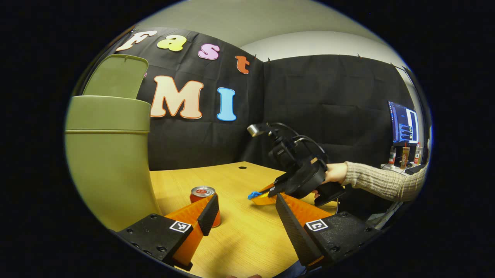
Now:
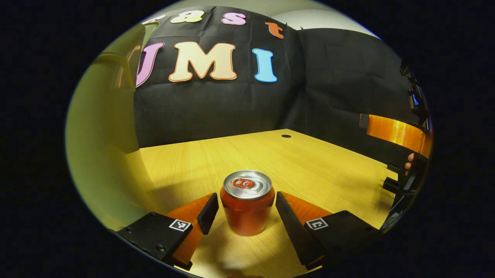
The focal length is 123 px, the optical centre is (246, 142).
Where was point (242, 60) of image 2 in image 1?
[208, 100]
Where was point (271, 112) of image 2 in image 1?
[230, 147]
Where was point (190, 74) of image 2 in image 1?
[164, 111]
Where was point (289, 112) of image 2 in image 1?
[246, 148]
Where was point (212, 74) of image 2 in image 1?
[181, 113]
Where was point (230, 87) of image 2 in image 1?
[195, 126]
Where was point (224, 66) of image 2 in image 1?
[192, 106]
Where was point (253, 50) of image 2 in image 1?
[218, 89]
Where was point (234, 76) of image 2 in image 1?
[199, 116]
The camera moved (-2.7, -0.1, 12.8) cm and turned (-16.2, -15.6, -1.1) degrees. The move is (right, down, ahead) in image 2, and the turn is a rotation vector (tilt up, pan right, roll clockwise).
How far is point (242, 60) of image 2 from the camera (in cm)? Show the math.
Same point in image 1: (208, 100)
Lens distortion: too large to triangulate
Depth by eye ≈ 53.1 cm
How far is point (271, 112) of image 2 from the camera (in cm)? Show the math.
Same point in image 1: (230, 147)
Lens distortion: too large to triangulate
Depth by eye ≈ 73.8 cm
